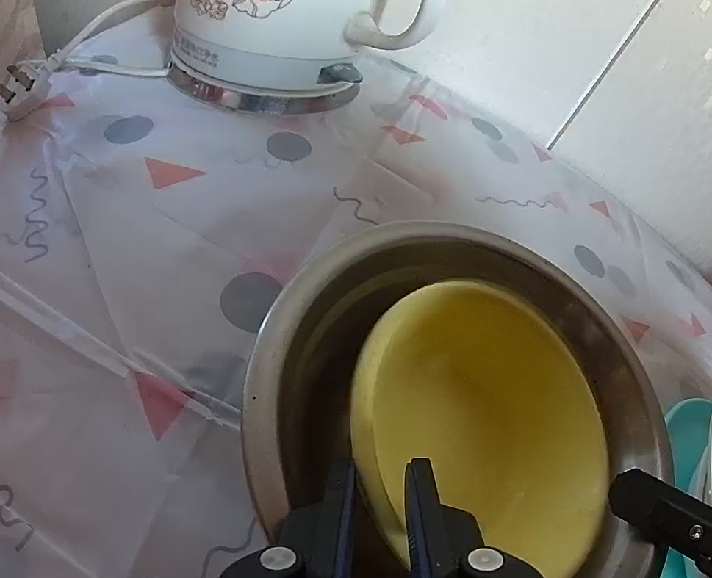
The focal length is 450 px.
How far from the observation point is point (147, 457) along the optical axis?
141mm

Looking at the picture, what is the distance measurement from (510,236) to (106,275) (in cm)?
23.8

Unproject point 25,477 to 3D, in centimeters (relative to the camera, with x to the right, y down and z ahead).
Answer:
(-12.2, 6.2, 12.0)

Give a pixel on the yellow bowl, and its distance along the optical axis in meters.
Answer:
[491, 413], 0.181 meters

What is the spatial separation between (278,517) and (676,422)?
260mm

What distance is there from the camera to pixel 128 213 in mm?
203

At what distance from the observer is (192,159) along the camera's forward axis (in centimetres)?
23.8

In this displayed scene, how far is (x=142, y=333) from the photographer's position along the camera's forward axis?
6.66 inches

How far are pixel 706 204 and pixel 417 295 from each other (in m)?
0.422

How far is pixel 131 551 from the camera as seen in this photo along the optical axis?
0.393 feet

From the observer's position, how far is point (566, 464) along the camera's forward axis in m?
0.161

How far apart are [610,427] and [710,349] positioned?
0.251 meters

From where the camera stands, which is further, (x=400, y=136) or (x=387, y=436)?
(x=400, y=136)

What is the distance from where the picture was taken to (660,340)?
28.4 centimetres

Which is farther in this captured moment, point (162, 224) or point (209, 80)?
point (209, 80)

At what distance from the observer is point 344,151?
0.920 feet

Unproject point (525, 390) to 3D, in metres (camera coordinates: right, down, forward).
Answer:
(0.072, 0.042, 0.178)

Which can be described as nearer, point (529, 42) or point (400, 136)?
point (400, 136)
